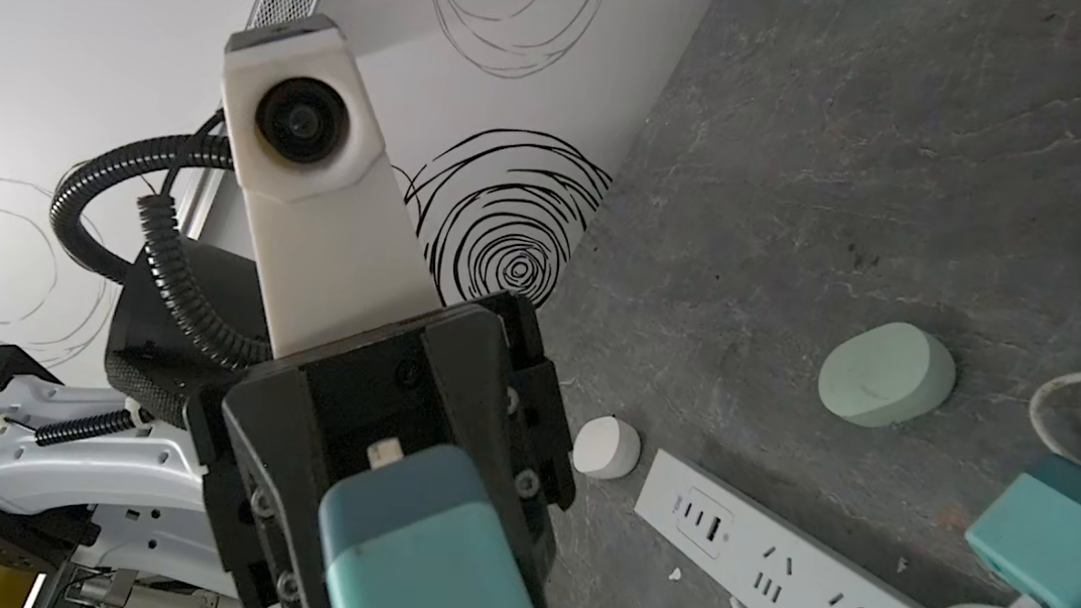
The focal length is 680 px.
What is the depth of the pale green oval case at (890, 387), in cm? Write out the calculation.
Actual span ≈ 5.3 cm
Endpoints: (867, 331), (904, 422)
Span in pixels = √((904 - 867)² + (422 - 331)²) = 98 px
Depth = focal length × actual span / span in pixels = 680 × 5.3 / 98 = 36.8 cm
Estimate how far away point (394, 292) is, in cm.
17.4
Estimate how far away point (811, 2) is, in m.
0.616
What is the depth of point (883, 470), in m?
0.338
